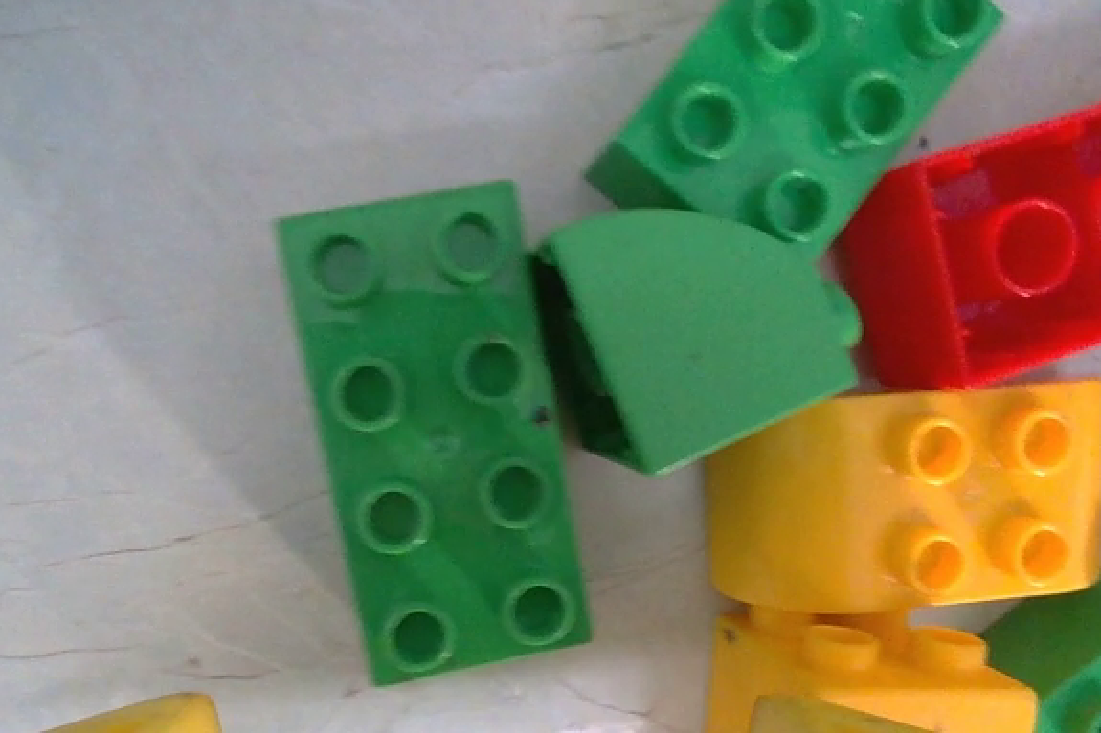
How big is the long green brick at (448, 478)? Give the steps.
True span ≈ 6.1 cm
Endpoints: (393, 200), (486, 662)
Span in the image = √((486 - 393)² + (662 - 200)²) = 471 px
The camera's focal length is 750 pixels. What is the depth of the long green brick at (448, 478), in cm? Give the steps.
Distance = focal length · true span / span in the image = 750 · 6.1 / 471 = 9.7 cm
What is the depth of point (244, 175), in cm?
11.1
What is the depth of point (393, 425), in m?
0.096
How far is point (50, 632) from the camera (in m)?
0.115
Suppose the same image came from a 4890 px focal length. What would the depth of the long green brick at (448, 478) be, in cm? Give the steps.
Distance = focal length · true span / span in the image = 4890 · 6.1 / 471 = 63.3 cm
